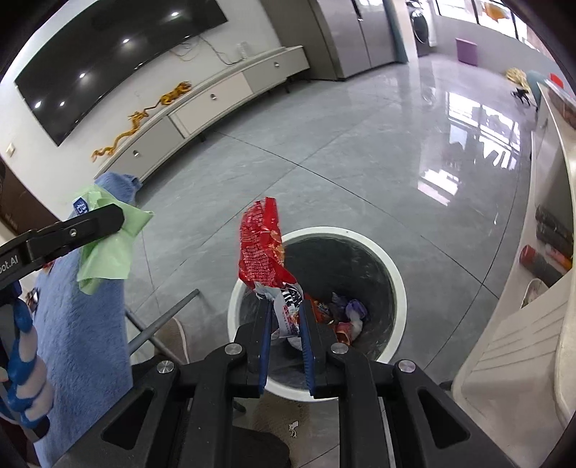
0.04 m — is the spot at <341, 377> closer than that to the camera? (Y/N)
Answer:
N
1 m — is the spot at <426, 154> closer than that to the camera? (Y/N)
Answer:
Y
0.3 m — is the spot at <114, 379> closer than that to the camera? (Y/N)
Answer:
Y
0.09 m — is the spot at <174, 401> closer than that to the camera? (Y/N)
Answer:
Y
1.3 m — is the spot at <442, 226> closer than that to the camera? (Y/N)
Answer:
Y
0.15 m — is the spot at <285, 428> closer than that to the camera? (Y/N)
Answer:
N
